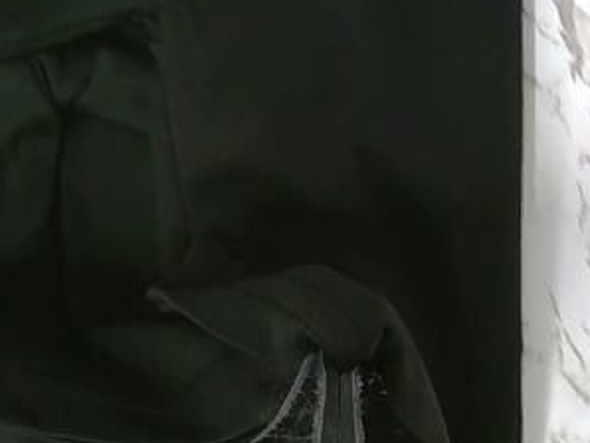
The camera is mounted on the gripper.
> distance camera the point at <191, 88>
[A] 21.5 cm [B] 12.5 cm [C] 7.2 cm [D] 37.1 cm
[A] 21.5 cm
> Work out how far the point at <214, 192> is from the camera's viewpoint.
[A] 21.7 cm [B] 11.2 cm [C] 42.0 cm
[A] 21.7 cm
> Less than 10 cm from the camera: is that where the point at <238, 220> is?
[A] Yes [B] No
[B] No
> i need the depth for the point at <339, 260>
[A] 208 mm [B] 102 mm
[A] 208 mm
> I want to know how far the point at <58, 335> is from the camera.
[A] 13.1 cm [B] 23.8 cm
[B] 23.8 cm
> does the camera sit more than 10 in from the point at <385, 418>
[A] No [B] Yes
[A] No
